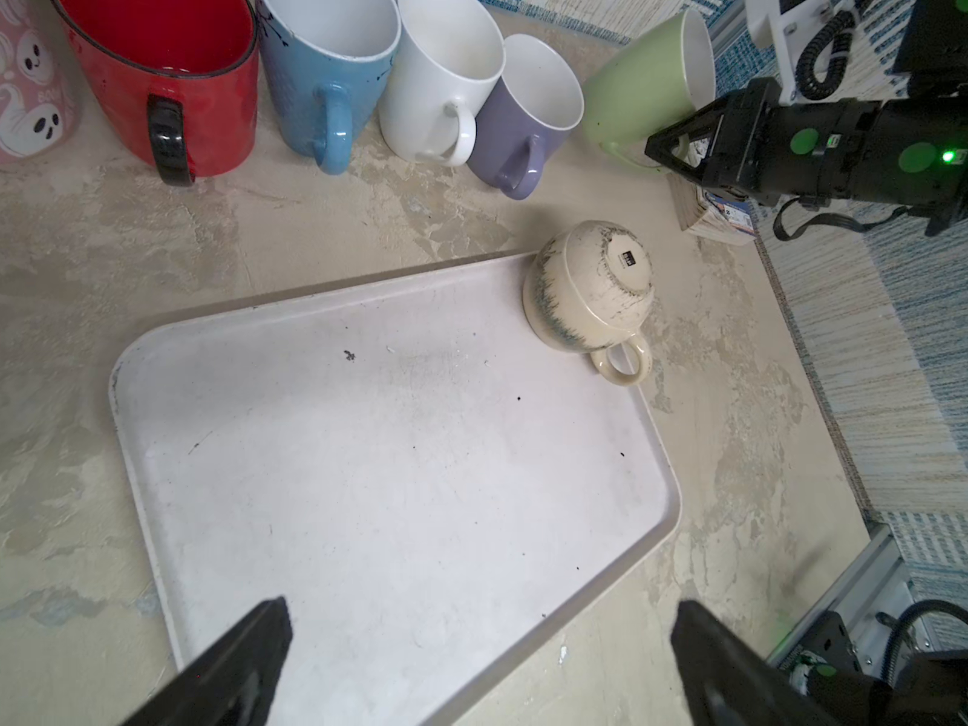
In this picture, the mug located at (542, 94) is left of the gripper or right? Right, I think.
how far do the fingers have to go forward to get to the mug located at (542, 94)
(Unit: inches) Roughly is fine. About 15 inches.
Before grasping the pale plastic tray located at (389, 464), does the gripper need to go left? yep
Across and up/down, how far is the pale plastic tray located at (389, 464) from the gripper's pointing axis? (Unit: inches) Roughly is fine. The gripper should go 2 inches left and 4 inches down.
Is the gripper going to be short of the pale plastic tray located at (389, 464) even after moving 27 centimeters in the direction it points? nope
